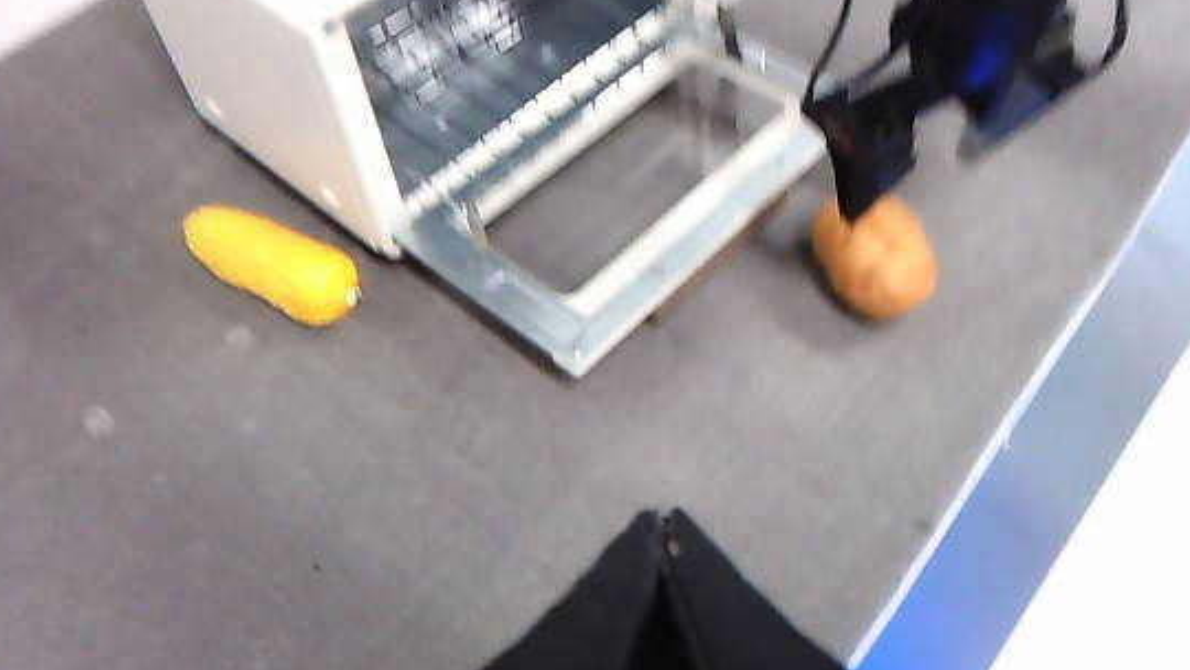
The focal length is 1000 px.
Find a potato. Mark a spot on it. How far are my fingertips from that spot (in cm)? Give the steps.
Where the fingertips would meet: at (668, 581), depth ≈ 12.3 cm
Potato: at (873, 256), depth ≈ 60.3 cm
Forward = object depth - fingertip depth = 60.3 - 12.3 = 48.0 cm
Right of the fingertips ≈ 12.8 cm
Down from the fingertips ≈ -8.0 cm
Straight-line distance = √(forward² + right² + down²) = √(48.0² + 12.8² + (-8.0)²) = 50.3 cm
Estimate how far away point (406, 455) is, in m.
0.576
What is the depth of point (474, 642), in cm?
51.3
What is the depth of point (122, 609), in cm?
52.4
